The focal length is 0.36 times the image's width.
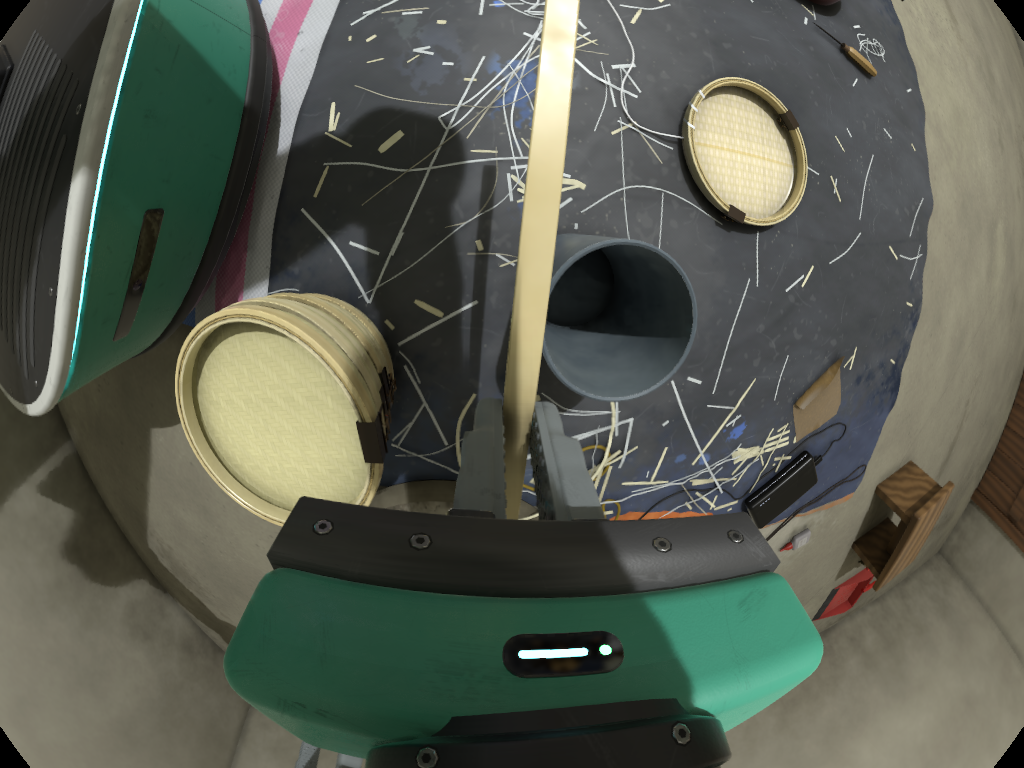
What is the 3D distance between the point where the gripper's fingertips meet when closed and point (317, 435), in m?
0.177

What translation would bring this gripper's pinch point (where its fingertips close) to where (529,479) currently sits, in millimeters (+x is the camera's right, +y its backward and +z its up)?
(23, -344, -118)

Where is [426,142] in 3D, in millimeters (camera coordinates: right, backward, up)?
(-91, -330, 257)

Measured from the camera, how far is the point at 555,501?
0.332ft

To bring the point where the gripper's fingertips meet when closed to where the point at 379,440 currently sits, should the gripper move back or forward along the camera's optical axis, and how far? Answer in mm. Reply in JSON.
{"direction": "forward", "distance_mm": 67}

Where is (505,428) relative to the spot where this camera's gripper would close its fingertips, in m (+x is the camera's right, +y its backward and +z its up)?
(-0.004, 0.008, -0.003)

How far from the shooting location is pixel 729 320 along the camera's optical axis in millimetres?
423

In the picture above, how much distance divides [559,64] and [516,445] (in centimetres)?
15.6

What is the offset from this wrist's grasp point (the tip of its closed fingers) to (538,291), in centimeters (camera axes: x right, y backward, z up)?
(0.8, 3.0, 5.0)

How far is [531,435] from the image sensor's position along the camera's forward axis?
0.153 metres

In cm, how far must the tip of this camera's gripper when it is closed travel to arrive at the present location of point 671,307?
16.8

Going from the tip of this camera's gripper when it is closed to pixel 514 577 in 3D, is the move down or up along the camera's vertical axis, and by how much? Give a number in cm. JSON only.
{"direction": "down", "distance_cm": 1.9}

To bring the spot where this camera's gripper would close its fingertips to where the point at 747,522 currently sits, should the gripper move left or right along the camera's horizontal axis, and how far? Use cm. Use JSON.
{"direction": "right", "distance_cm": 5.8}

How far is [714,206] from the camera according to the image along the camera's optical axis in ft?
1.194

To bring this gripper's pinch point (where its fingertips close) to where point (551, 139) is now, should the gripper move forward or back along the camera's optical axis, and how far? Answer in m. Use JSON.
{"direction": "back", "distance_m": 0.053}

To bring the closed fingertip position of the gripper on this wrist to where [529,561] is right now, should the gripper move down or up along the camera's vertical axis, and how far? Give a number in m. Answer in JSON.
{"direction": "down", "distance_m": 0.018}

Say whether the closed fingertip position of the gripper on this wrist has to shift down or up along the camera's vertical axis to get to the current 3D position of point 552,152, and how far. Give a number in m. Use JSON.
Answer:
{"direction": "up", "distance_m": 0.097}

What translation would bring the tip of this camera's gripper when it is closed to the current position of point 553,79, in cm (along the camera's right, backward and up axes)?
(1.3, 6.3, 12.5)
